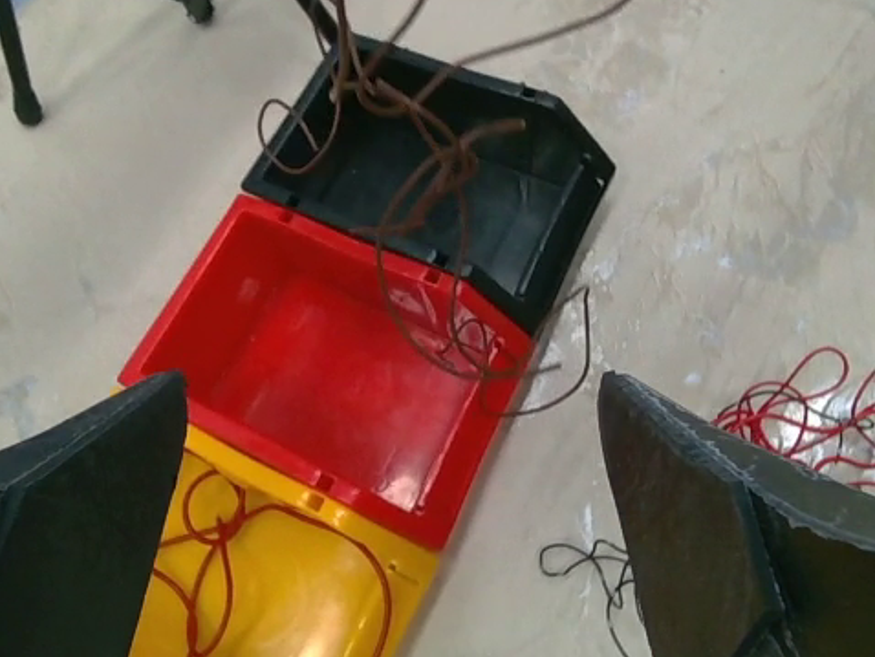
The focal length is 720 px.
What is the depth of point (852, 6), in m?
0.488
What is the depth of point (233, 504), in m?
0.393
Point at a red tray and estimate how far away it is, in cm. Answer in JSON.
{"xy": [304, 376], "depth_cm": 42.7}
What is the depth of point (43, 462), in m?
0.095
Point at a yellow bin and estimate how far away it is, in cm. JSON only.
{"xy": [280, 571], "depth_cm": 38.0}
